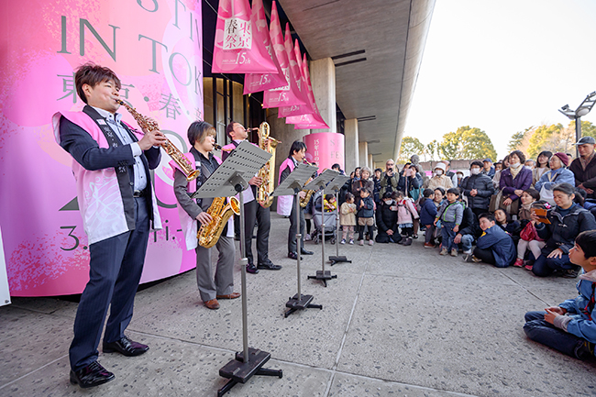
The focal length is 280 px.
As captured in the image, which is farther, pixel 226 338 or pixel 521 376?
pixel 226 338

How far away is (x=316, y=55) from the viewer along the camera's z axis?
36.4ft

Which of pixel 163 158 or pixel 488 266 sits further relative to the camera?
pixel 488 266

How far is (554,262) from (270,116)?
36.9 ft

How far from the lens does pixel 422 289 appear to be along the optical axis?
3.42 m

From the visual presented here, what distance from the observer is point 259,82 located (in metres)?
6.73

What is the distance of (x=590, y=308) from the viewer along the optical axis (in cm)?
205

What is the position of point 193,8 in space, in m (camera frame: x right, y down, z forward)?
(-1.50, -2.71, 3.97)

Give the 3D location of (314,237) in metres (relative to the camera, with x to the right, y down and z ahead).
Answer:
(0.38, 0.92, 6.66)

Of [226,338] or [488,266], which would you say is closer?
[226,338]

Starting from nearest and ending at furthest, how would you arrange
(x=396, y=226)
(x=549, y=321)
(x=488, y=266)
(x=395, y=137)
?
(x=549, y=321)
(x=488, y=266)
(x=396, y=226)
(x=395, y=137)

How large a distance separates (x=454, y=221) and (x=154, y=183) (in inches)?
200

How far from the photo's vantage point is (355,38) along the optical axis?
9.99 m

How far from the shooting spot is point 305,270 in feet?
14.0

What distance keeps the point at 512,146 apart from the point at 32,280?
78.5 m

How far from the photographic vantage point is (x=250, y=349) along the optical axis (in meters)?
2.02

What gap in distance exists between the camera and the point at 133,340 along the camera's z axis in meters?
2.38

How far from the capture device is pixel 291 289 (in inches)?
137

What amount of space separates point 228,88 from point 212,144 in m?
9.51

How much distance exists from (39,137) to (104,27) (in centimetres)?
137

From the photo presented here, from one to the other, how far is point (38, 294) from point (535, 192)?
22.8 feet

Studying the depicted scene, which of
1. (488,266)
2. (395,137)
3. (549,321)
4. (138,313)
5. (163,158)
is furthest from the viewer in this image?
(395,137)

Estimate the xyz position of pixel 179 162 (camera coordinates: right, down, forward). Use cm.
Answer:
(-108, -32, 252)
